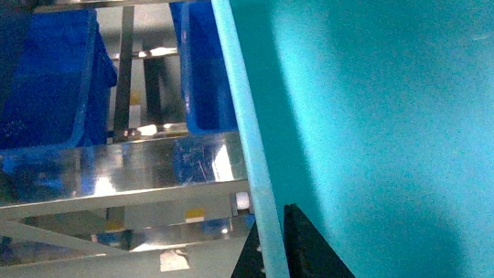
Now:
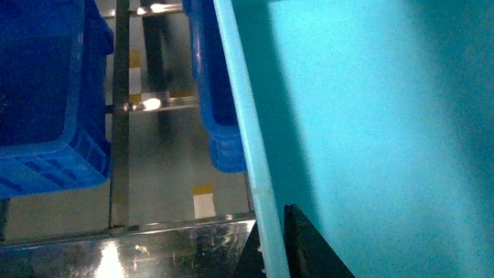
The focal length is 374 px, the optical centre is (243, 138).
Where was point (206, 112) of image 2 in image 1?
[191, 119]
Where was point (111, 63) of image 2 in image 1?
[114, 96]
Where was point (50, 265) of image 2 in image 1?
[67, 161]
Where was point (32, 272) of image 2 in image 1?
[55, 165]
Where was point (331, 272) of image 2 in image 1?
on the gripper
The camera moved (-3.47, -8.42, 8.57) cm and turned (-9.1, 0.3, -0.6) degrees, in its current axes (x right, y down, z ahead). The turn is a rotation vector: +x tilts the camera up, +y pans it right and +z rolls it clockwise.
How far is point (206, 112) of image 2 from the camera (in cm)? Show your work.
Match in image 1: (191, 119)
Lens distortion: small
Without the rotation = (191, 119) rotated by (9.1, -0.3, 0.6) degrees = (188, 58)
Shift in y = 58 - 112 = -54 px
Pixels from centre = 58 - 138 = -80 px
Depth = (focal length × move down - pixels from centre × move ahead) / shift = (374 × (-8.42) - (-80) × 8.57) / (-54) = (-3149.08 - (-685.6)) / (-54) = -2463.48 / (-54) = 45.6 cm
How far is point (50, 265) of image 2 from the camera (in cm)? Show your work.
Match in image 1: (67, 161)
Lens distortion: small
Without the rotation = (67, 161) rotated by (9.1, -0.3, 0.6) degrees = (64, 100)
Shift in y = 100 - 265 = -165 px
Pixels from centre = 100 - 138 = -38 px
Depth = (focal length × move down - pixels from centre × move ahead) / shift = (374 × (-8.42) - (-38) × 8.57) / (-165) = (-3149.08 - (-325.66)) / (-165) = -2823.42 / (-165) = 17.1 cm
